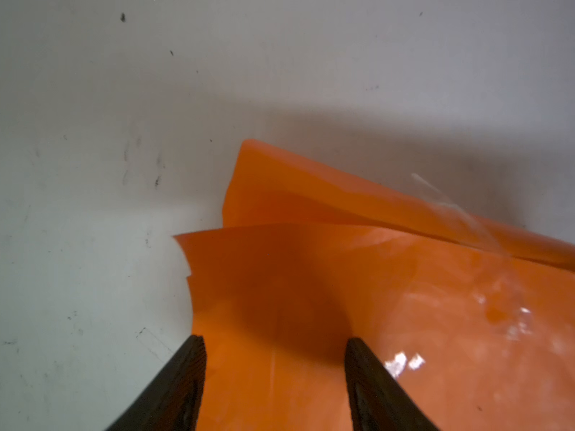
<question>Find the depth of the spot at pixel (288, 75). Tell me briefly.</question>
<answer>The depth is 0.164 m.</answer>
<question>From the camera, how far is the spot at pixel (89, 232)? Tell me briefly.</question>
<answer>The spot at pixel (89, 232) sits about 0.182 m away.</answer>
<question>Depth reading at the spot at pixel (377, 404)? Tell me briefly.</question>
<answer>0.067 m from the camera.</answer>
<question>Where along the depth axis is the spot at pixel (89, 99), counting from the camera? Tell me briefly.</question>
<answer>0.172 m from the camera.</answer>
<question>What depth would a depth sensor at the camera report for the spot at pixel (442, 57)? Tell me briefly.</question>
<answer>About 0.158 m.</answer>
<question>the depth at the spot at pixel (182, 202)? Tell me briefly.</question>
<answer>Depth: 0.176 m.</answer>
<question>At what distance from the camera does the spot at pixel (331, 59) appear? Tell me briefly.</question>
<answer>It's 0.161 m away.</answer>
